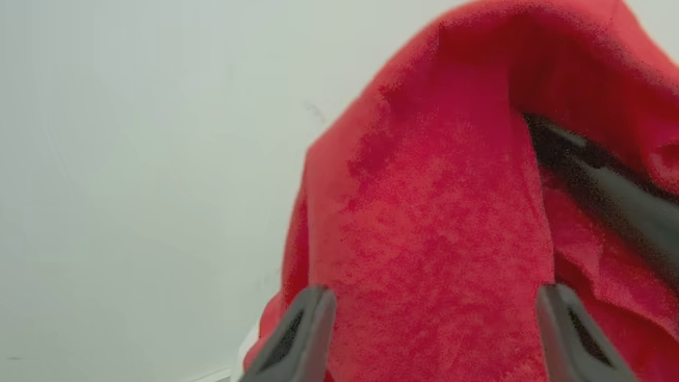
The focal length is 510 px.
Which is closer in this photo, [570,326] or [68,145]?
[570,326]

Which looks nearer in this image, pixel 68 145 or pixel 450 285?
pixel 450 285

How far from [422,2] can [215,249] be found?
41.1 cm

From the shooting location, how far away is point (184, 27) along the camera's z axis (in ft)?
1.801

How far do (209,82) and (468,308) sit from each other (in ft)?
1.639

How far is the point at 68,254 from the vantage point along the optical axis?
563 millimetres

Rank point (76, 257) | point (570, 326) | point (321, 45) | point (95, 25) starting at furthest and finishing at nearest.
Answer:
point (321, 45) → point (76, 257) → point (95, 25) → point (570, 326)

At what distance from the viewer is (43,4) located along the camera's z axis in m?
0.485

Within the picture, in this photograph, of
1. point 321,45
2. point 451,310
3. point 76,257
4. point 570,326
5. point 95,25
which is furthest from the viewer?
point 321,45

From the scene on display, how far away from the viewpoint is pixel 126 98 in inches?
21.41

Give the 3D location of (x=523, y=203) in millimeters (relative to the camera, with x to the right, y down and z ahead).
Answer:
(52, 3, 138)

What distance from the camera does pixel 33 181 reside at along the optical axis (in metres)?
0.526

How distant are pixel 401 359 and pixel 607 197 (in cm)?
8.4

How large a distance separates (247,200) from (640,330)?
547mm

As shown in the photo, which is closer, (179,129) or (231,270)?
(179,129)

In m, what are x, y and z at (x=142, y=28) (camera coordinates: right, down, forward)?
(-0.180, -0.149, 0.530)

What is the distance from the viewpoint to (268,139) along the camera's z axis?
25.26 inches

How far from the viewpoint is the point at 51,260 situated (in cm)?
55.7

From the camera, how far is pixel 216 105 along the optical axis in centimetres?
59.3

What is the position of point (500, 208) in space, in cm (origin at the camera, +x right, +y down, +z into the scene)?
(4.5, 0.5, 13.8)

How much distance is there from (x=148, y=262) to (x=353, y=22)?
1.214 feet

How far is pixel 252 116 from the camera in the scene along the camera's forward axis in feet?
2.033

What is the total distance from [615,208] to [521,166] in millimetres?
40
